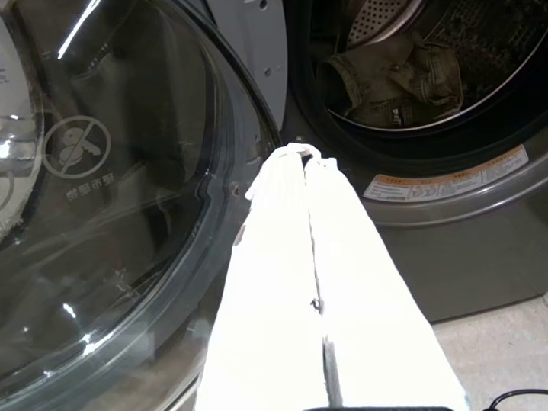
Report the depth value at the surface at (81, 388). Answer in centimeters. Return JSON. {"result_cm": 46.4}
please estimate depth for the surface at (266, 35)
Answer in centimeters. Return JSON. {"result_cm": 41.7}
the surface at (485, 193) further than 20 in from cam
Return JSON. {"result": true}
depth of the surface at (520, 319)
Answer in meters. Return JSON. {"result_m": 0.936}
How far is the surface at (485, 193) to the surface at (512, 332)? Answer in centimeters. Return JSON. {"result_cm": 34.1}
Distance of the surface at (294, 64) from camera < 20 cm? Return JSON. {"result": false}
